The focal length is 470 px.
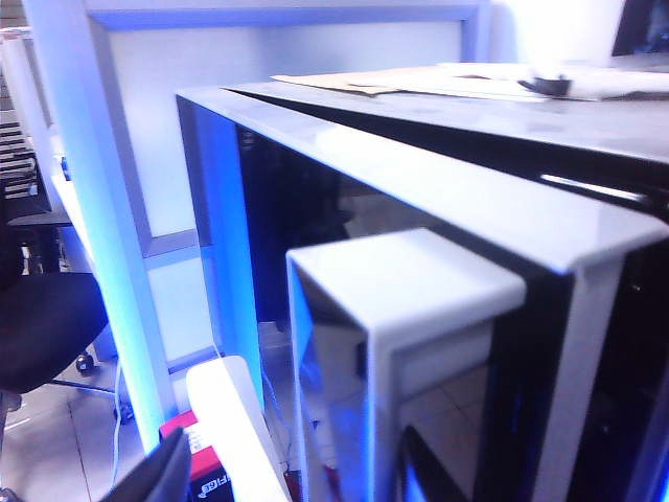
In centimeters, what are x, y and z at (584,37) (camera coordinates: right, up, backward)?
(35.0, 30.4, -68.3)

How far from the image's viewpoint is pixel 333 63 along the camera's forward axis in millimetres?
652

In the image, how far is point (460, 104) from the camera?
9.98 inches

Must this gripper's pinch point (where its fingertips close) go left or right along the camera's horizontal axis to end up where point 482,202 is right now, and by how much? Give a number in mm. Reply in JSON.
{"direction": "right", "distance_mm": 41}

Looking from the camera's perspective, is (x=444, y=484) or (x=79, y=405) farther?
(x=79, y=405)

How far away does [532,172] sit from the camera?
17.5 centimetres

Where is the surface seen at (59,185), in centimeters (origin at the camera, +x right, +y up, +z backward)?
(-83.5, 18.9, -141.8)

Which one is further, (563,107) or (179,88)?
(179,88)

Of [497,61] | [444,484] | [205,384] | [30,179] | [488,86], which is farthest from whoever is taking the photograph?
[30,179]

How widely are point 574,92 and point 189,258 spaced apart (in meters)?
0.47

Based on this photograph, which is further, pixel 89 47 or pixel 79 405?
pixel 79 405

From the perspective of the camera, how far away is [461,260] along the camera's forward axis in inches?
3.79

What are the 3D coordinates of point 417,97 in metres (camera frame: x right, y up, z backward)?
(0.045, 0.089, -0.280)

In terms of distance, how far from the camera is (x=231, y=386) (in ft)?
1.43

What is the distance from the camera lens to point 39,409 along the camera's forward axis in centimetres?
138.5

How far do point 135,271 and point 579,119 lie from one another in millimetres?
488

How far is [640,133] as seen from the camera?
174 mm

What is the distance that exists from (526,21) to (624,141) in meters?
0.70

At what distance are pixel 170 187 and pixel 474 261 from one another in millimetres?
530

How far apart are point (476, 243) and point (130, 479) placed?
7.8 centimetres

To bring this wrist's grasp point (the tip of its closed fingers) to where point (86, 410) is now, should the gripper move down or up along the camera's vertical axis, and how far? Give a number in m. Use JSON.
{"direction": "down", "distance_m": 0.424}

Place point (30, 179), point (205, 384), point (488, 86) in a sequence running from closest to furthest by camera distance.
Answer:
1. point (488, 86)
2. point (205, 384)
3. point (30, 179)

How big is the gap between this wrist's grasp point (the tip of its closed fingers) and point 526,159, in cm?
13.1

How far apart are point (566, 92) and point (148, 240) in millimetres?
470

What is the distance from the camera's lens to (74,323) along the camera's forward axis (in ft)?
3.84

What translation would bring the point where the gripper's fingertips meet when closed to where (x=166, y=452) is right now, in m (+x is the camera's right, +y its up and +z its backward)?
(-0.022, 0.001, 0.010)

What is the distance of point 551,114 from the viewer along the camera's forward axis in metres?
0.21
